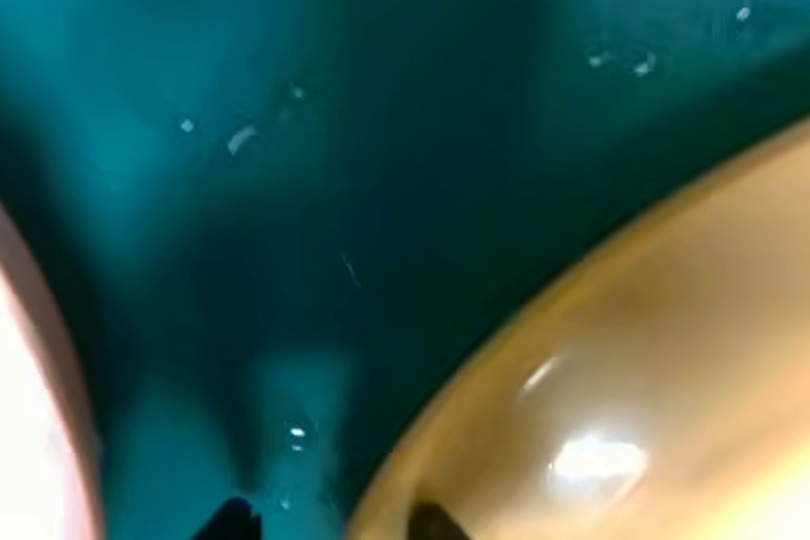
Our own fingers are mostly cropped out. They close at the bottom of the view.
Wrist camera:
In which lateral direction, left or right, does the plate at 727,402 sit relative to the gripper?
right

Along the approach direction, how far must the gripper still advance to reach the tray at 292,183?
roughly 0.3 in

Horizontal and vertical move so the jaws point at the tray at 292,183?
left 0.2 in / up 2.0 in

